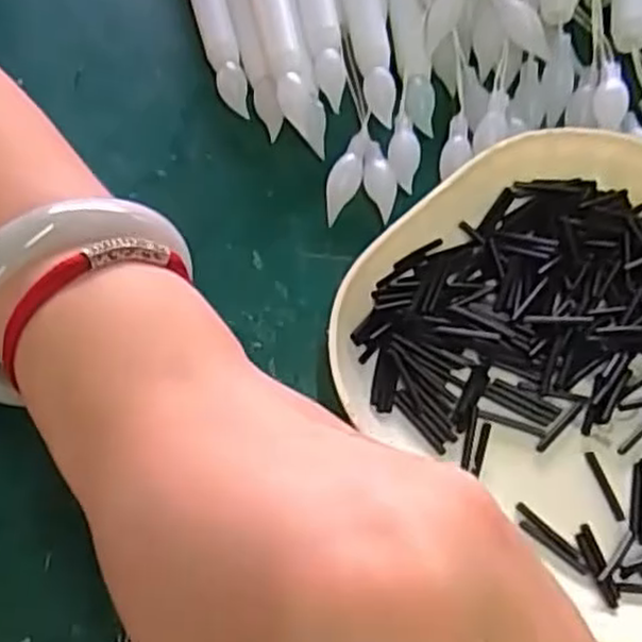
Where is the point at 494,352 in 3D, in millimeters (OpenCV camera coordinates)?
(51, 10, 242)

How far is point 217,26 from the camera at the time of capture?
0.290m

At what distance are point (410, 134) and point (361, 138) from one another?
0.017m

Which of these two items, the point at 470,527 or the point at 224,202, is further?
the point at 224,202

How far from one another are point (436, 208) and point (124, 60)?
0.447 feet

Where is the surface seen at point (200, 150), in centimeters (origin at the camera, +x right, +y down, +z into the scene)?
(-4.4, -6.1, 27.2)

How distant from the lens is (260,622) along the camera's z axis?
0.115 meters

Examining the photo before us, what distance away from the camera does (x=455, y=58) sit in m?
0.287

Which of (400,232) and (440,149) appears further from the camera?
(440,149)

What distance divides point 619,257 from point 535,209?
0.029 metres

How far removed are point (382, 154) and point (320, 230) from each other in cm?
3.4

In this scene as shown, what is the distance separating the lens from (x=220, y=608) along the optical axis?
0.120 m

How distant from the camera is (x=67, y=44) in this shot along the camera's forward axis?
0.958ft

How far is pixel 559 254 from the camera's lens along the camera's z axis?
0.255m

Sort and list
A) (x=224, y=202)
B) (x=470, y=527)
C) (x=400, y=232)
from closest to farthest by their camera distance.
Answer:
(x=470, y=527)
(x=400, y=232)
(x=224, y=202)

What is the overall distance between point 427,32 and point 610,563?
18.6 centimetres

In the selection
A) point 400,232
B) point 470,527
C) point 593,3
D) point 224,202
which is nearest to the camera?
point 470,527

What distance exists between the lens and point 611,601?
213 mm

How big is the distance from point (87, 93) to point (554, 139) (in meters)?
0.168

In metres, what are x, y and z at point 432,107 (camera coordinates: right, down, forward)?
(0.037, -0.075, 0.284)

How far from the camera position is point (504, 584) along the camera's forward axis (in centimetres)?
12.2

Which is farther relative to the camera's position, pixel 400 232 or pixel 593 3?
pixel 593 3

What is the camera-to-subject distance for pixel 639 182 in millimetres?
267
